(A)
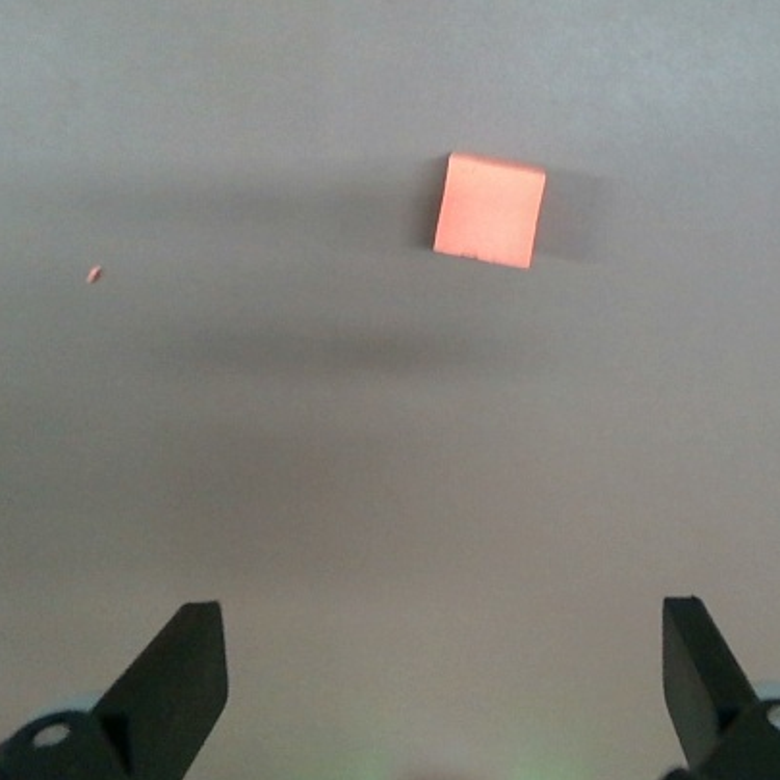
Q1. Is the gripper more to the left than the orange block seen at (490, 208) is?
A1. yes

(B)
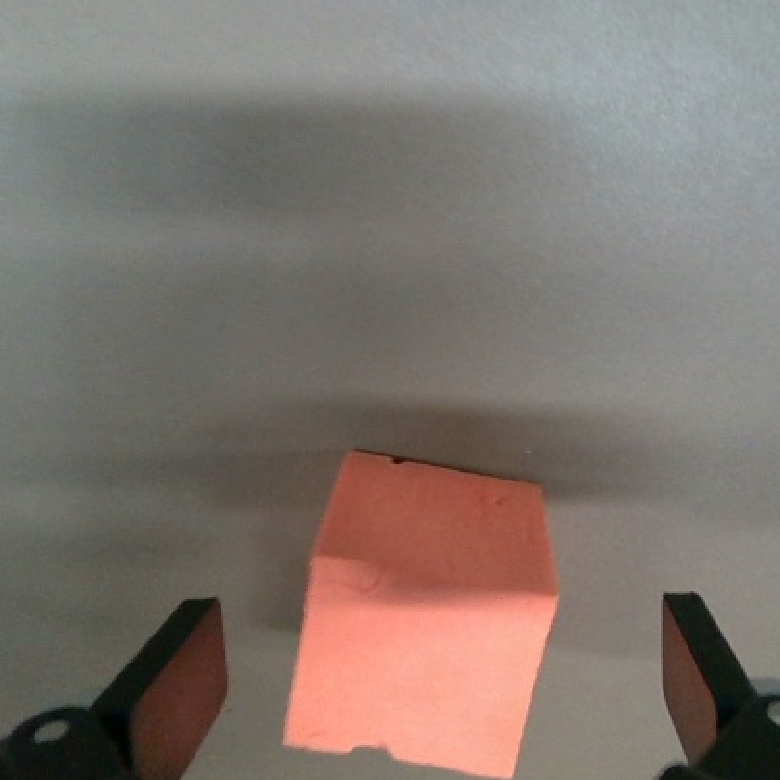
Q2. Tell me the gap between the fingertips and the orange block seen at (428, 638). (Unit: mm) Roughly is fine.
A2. 30 millimeters

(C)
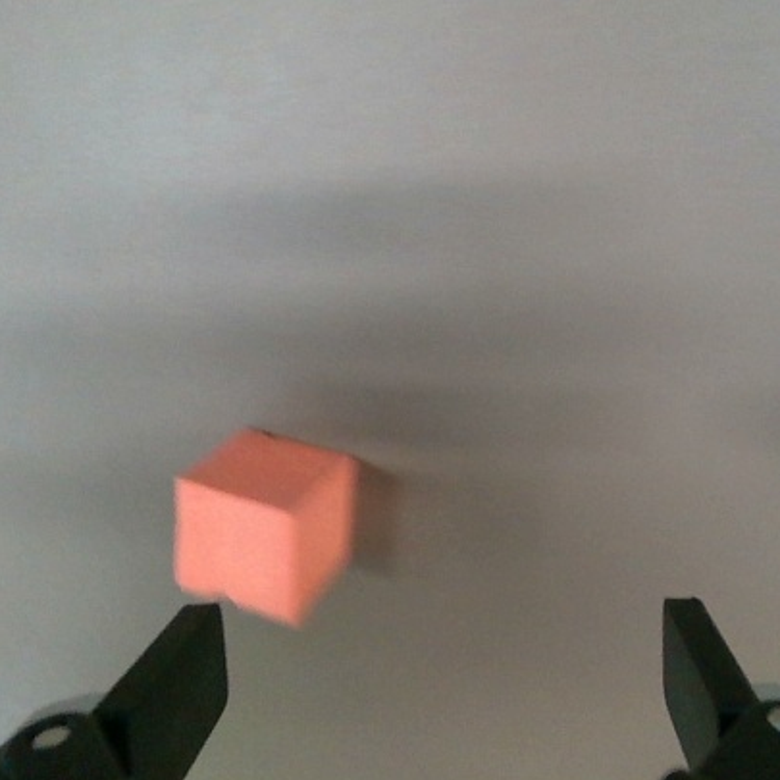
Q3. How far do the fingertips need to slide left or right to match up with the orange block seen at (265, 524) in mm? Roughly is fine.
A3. left: 86 millimeters

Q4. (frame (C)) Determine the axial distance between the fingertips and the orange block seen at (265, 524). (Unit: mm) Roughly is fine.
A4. 154 millimeters

